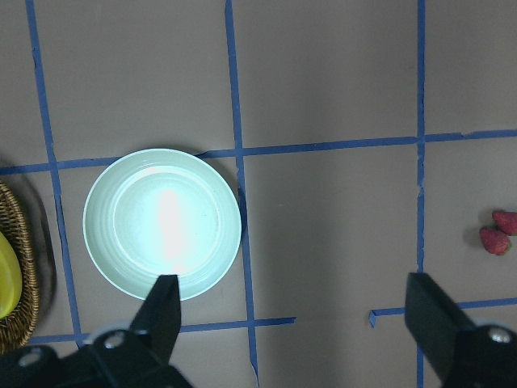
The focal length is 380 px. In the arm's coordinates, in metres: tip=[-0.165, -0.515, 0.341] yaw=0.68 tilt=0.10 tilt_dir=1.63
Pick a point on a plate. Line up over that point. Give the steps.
Plate: at (160, 216)
Going straight down, the gripper lands at: (265, 189)
Error right in the image ~ -0.137 m
Error up in the image ~ -0.031 m
Image right, in the arm's axes = (cos(yaw), sin(yaw)) = (cos(0.68), sin(0.68)) = (0.778, 0.629)
Image up, in the arm's axes = (-sin(yaw), cos(yaw)) = (-0.629, 0.778)
Move = error right * image right + error up * image up = -0.137 * (0.778, 0.629) + (-0.031) * (-0.629, 0.778) = (-0.087, -0.110) m
Goal = tip + move = (-0.165, -0.515) + (-0.087, -0.110) = (-0.252, -0.625) m
Length of the move = sqrt((-0.087)**2 + (-0.110)**2) = 0.140 m
Lined up before moving (within 0.02 m)? 0.140 >= 0.02, so no
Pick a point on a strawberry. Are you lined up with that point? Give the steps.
Strawberry: at (496, 242)
Going straight down, the gripper lands at: (265, 189)
Error right in the image ~ 0.301 m
Error up in the image ~ -0.074 m
Image right, in the arm's axes = (cos(yaw), sin(yaw)) = (cos(0.68), sin(0.68)) = (0.778, 0.629)
Image up, in the arm's axes = (-sin(yaw), cos(yaw)) = (-0.629, 0.778)
Move = error right * image right + error up * image up = 0.301 * (0.778, 0.629) + (-0.074) * (-0.629, 0.778) = (0.281, 0.132) m
Goal = tip + move = (-0.165, -0.515) + (0.281, 0.132) = (0.116, -0.383) m
Length of the move = sqrt(0.281**2 + 0.132**2) = 0.310 m
Lined up (within 0.02 m)? 0.310 >= 0.02, so no
